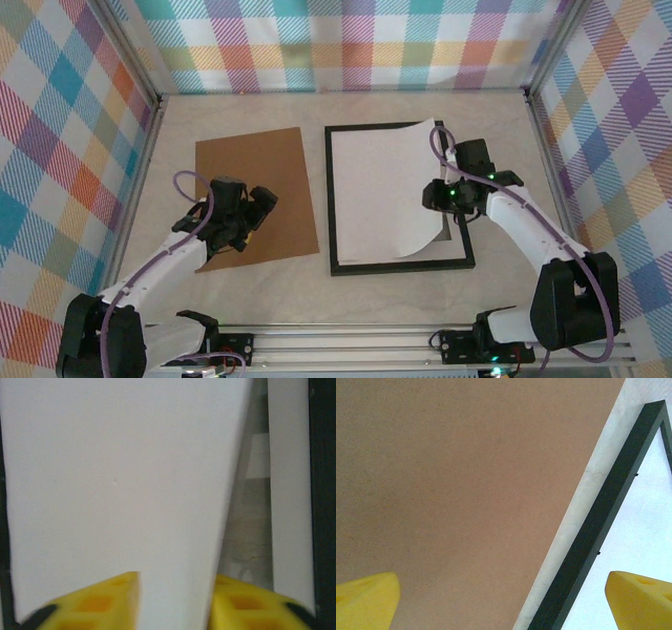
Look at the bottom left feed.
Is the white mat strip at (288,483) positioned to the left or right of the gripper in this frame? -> right
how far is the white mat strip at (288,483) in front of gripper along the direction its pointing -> 0.086 metres
